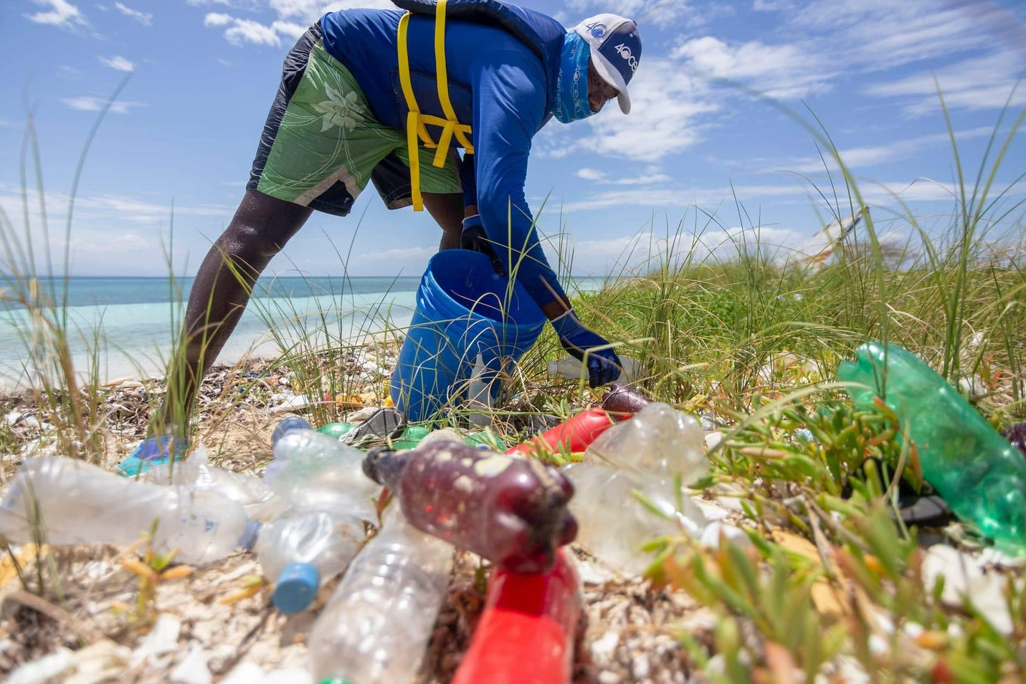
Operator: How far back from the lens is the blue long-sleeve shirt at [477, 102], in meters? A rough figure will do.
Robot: approx. 1.15 meters
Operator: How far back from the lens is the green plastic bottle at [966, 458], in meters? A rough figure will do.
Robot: approx. 0.59 meters
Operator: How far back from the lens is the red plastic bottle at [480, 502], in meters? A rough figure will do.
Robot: approx. 0.52 meters
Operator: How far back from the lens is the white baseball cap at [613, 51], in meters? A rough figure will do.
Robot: approx. 1.30 meters
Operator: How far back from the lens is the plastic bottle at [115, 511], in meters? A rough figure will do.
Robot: approx. 0.63 meters
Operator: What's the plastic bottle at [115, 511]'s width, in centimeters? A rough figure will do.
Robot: approx. 7 centimeters
